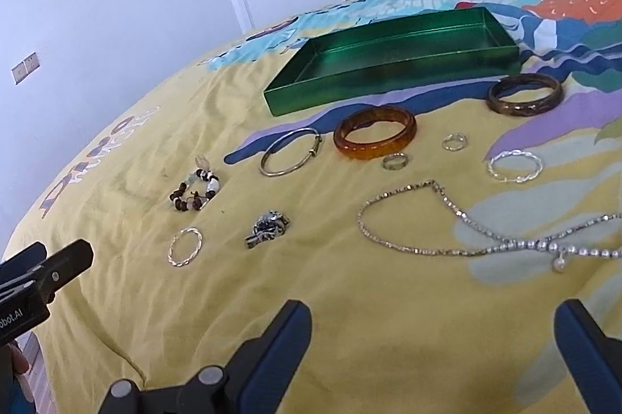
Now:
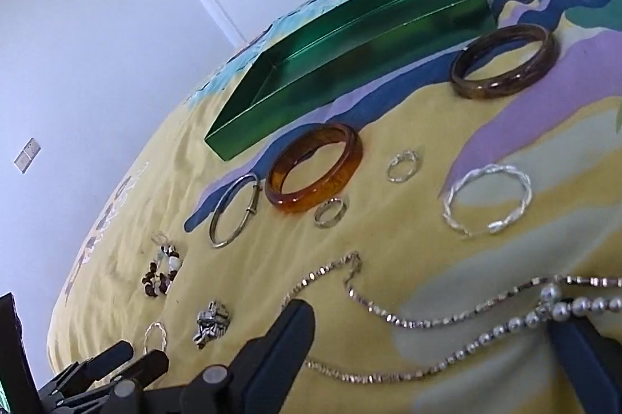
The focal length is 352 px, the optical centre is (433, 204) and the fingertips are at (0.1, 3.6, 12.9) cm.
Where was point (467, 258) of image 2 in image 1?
[503, 193]
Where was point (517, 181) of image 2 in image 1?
[533, 160]
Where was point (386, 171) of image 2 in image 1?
[441, 143]
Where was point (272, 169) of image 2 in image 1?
[338, 127]
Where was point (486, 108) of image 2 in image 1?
[513, 120]
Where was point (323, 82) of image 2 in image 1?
[373, 77]
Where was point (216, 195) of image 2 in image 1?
[266, 139]
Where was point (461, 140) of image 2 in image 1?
[496, 135]
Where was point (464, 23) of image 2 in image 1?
[495, 63]
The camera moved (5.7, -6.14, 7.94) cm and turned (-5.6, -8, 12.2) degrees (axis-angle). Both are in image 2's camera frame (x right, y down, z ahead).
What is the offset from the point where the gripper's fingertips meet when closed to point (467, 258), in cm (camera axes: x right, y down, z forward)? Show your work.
Same point in image 1: (503, 193)
Lens distortion: small
Without the rotation = (503, 193) rotated by (5.6, 8, -12.2) degrees = (549, 137)
Disparity in y = 137 - 258 = -121 px
Pixels from centre = 137 - 204 = -67 px
Depth = (focal length * move down - pixels from centre * move ahead) / disparity = (352 * (-6.14) - (-67) * 7.94) / (-121) = (-2161.28 - (-531.98)) / (-121) = -1629.3 / (-121) = 13.5 cm
Right of the camera = (x - centre x) * depth / focal length = (467 - 433) * 13.5 / 352 = 1.3 cm
Down from the camera = (y - centre y) * depth / focal length = (258 - 204) * 13.5 / 352 = 2.1 cm
From the fingertips = (right, down, depth) - fingertips = (1.3, 2.1, 13.5) - (0.1, 3.6, 12.9) = (1.2, -1.5, 0.6) cm
Between the fingers? maybe
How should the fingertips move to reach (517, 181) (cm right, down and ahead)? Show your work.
Same point in image 1: (533, 160)
Lens distortion: small
Without the rotation = (533, 160) rotated by (5.6, 8, -12.2) degrees = (575, 94)
Disparity in y = 94 - 181 = -87 px
Pixels from centre = 94 - 204 = -110 px
Depth = (focal length * move down - pixels from centre * move ahead) / disparity = (352 * (-6.14) - (-110) * 7.94) / (-87) = (-2161.28 - (-873.4)) / (-87) = -1287.88 / (-87) = 14.8 cm
Right of the camera = (x - centre x) * depth / focal length = (517 - 433) * 14.8 / 352 = 3.5 cm
Down from the camera = (y - centre y) * depth / focal length = (181 - 204) * 14.8 / 352 = -1.0 cm
From the fingertips = (right, down, depth) - fingertips = (3.5, -1.0, 14.8) - (0.1, 3.6, 12.9) = (3.4, -4.6, 1.9) cm
Between the fingers? no
